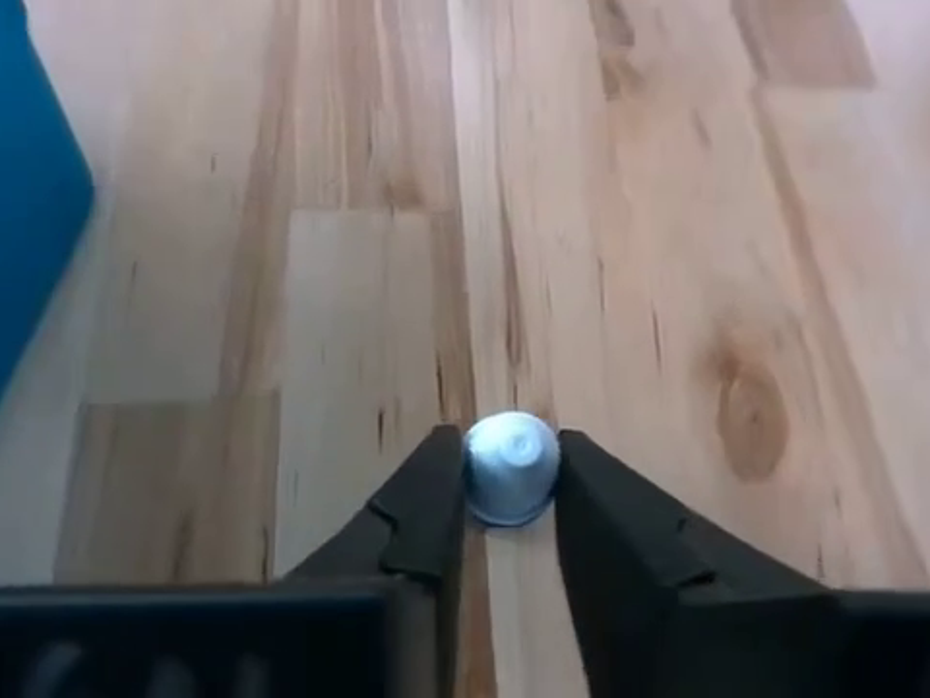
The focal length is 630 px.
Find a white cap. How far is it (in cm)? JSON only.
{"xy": [510, 439], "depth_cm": 9.7}
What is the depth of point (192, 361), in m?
0.14
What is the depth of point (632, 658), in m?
0.07
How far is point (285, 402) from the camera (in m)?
0.14
